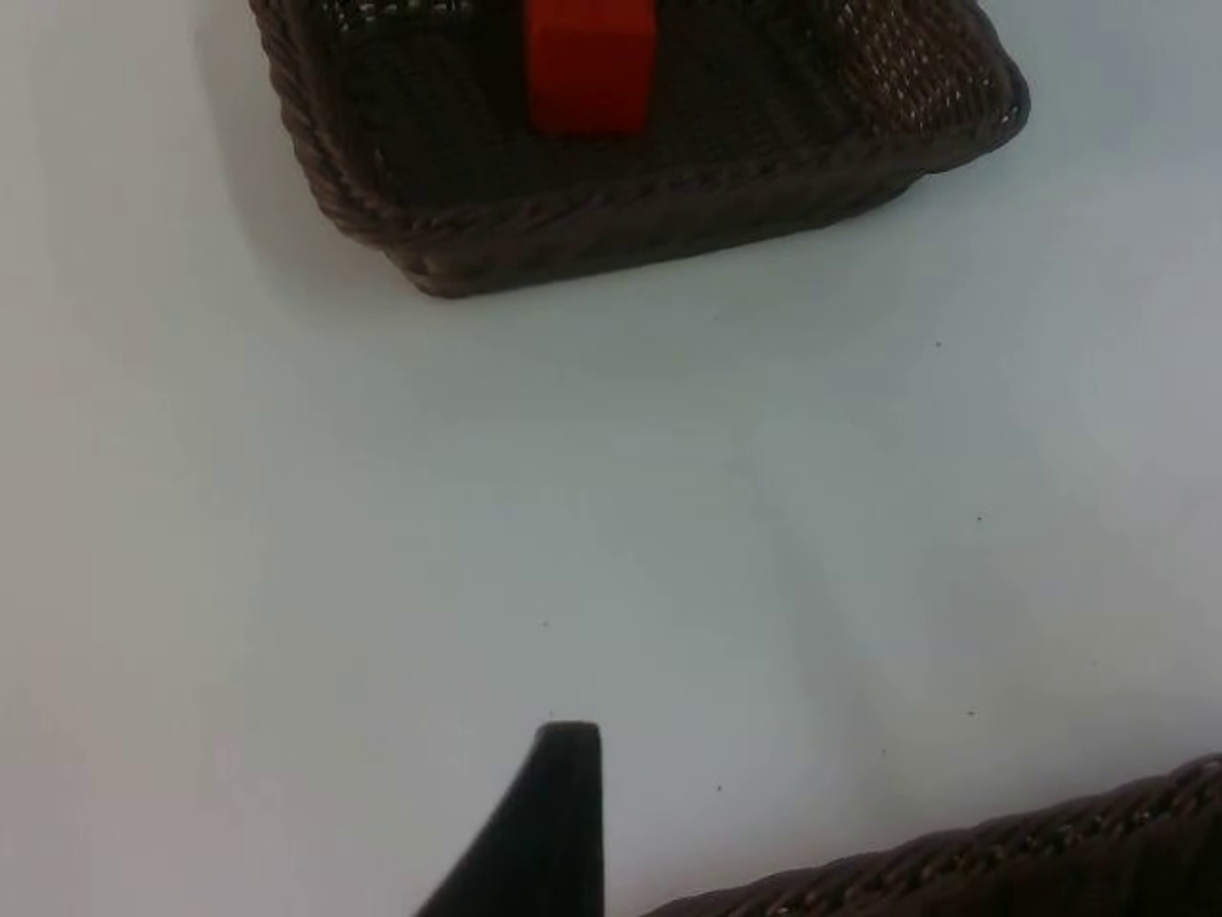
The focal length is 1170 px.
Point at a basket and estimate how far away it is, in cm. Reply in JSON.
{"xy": [669, 201], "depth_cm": 43.2}
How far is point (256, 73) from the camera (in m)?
0.529
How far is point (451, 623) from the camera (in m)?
0.413
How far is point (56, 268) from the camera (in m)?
0.465
